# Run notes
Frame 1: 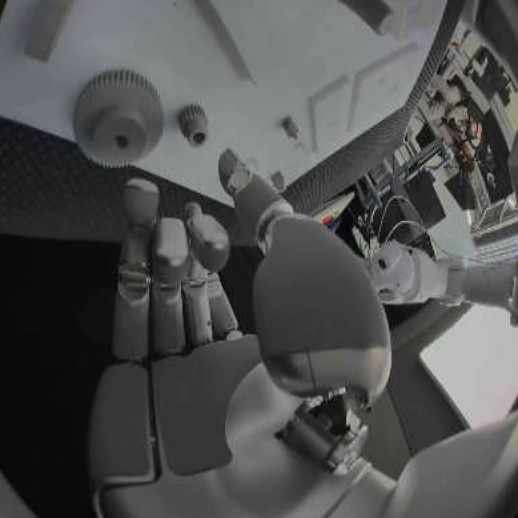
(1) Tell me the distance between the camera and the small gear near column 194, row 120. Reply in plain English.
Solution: The image puts the small gear near column 194, row 120 at a depth of 103 mm.
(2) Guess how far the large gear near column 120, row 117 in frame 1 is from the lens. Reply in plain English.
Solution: As far as I can tell, the large gear near column 120, row 117 in frame 1 is 65 mm from the camera.
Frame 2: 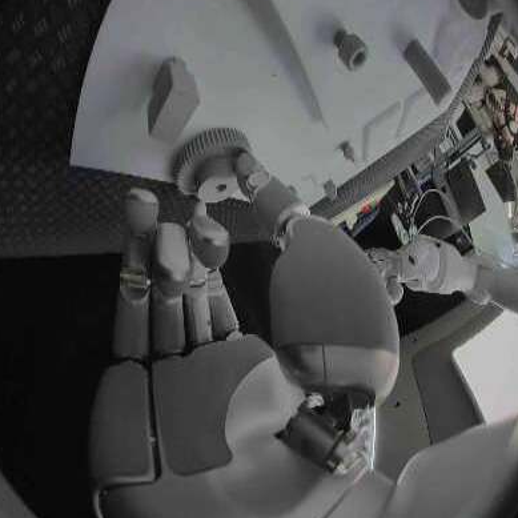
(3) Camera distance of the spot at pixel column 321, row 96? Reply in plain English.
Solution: The image puts the spot at pixel column 321, row 96 at a depth of 92 mm.
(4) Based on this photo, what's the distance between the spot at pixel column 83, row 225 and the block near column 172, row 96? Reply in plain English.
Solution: The vector from the spot at pixel column 83, row 225 to the block near column 172, row 96 has a length of 143 mm.
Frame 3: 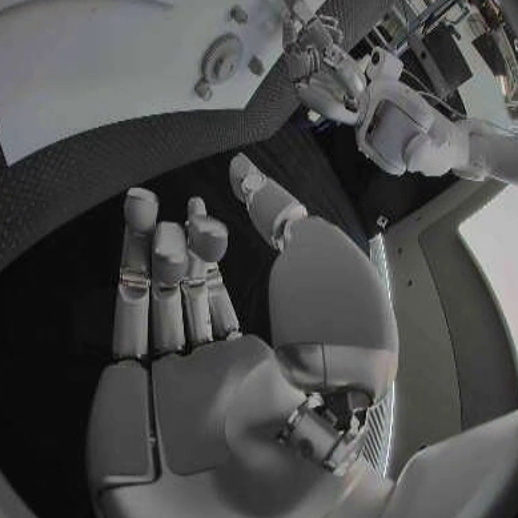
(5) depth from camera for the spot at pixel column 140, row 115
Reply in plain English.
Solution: As far as I can tell, the spot at pixel column 140, row 115 is 149 mm from the camera.
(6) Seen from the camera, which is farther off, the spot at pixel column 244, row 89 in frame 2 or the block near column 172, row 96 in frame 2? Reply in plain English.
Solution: Of the spot at pixel column 244, row 89 in frame 2 and the block near column 172, row 96 in frame 2, the more remote from the camera is the spot at pixel column 244, row 89 in frame 2.
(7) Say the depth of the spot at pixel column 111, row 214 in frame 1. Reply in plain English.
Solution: The spot at pixel column 111, row 214 in frame 1 has a depth from the camera of 155 mm.
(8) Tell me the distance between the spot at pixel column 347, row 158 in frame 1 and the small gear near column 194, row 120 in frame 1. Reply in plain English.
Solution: Measured in 3D, the distance from the spot at pixel column 347, row 158 in frame 1 to the small gear near column 194, row 120 in frame 1 is 380 mm.
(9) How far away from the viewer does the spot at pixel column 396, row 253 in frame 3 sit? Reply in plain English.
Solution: The estimated depth of the spot at pixel column 396, row 253 in frame 3 from the camera is 2253 mm.
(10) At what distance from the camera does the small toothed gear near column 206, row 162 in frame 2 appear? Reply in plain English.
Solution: The small toothed gear near column 206, row 162 in frame 2 sits 104 mm from the camera.
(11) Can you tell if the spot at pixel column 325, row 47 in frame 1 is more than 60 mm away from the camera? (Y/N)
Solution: Y.
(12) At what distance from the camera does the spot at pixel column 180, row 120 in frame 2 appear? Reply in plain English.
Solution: The z-distance from the camera to the spot at pixel column 180, row 120 in frame 2 is 55 mm.
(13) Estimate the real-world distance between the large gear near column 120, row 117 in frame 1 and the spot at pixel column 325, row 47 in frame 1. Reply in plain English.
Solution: Measured point to point, the large gear near column 120, row 117 in frame 1 and the spot at pixel column 325, row 47 in frame 1 are 156 mm apart.
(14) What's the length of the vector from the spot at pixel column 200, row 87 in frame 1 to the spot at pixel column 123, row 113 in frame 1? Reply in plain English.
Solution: From the spot at pixel column 200, row 87 in frame 1 to the spot at pixel column 123, row 113 in frame 1 it is 56 mm.
